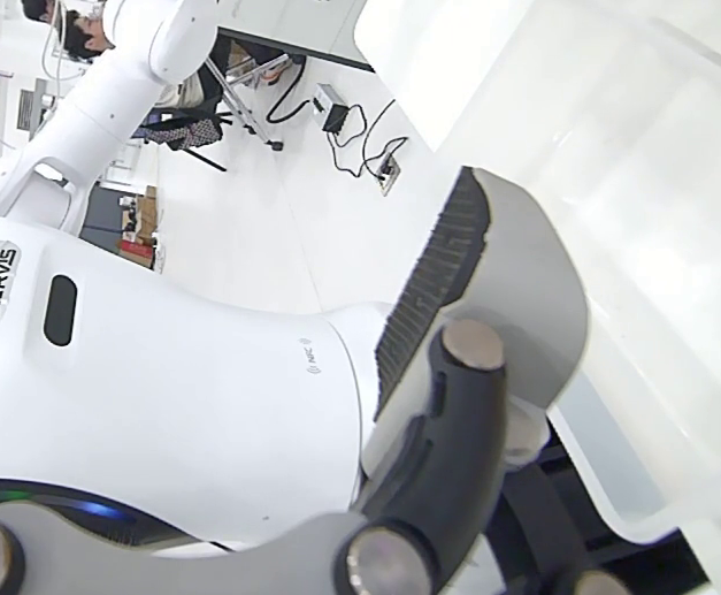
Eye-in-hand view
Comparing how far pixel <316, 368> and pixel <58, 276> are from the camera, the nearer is pixel <58, 276>.
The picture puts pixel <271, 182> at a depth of 118.7 in.
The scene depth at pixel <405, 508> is 2.8 in.
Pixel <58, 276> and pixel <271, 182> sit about 106.1 in from each other.
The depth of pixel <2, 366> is 13.4 in.
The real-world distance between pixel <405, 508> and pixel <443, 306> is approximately 1.2 in.
